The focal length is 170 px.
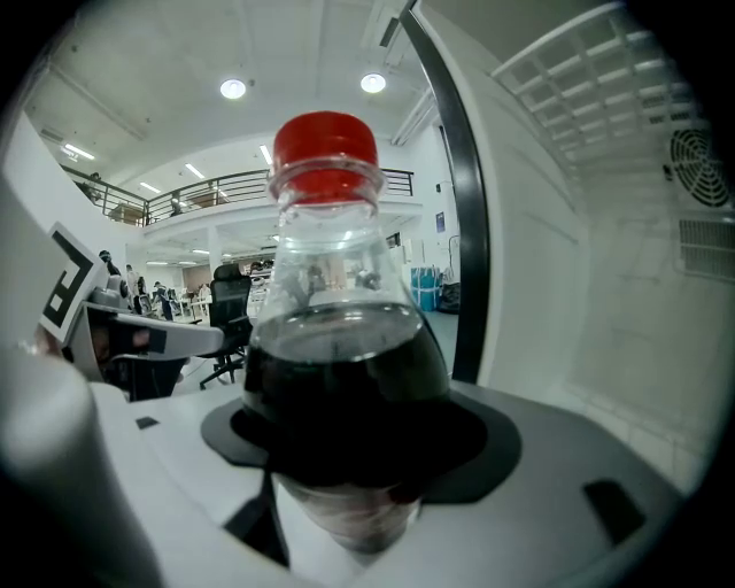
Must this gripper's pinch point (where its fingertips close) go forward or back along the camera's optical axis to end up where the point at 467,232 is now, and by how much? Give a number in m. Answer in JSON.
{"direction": "back", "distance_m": 0.023}

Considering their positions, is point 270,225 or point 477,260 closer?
point 477,260

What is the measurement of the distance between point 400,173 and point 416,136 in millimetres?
1196

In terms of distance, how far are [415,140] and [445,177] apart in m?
1.703

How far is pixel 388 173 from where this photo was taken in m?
4.114

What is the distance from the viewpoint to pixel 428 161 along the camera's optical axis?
11.565 ft

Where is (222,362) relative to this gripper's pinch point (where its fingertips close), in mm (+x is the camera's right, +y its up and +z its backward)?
(-1352, -638, -1305)

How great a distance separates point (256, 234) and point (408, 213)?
4.100 meters

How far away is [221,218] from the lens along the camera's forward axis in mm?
3274

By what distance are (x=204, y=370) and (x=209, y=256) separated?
118.85 inches

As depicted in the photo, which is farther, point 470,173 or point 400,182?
point 400,182

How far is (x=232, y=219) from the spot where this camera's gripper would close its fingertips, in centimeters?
469.1

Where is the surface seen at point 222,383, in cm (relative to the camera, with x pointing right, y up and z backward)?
(-138.2, -91.3, -138.5)

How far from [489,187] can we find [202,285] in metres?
5.809

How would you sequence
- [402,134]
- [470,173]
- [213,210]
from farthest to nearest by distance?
[402,134], [213,210], [470,173]

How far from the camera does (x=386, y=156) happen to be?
13.418ft

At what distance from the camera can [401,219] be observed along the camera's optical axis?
464.3 centimetres

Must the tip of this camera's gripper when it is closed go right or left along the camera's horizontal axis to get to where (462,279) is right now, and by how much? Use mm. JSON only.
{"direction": "right", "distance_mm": 68}

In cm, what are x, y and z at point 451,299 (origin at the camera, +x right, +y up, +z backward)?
(183.5, -11.4, -316.4)

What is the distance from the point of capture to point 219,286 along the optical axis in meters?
1.560

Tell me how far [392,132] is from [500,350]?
5.979 meters

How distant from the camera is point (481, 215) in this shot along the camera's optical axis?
0.073 metres

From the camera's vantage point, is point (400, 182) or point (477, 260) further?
point (400, 182)

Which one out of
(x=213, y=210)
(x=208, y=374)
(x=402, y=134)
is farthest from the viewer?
(x=402, y=134)

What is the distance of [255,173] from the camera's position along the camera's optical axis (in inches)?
136.07

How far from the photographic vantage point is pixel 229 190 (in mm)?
3270

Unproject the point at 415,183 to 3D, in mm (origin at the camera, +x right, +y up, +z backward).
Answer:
(1562, 3029, -4184)
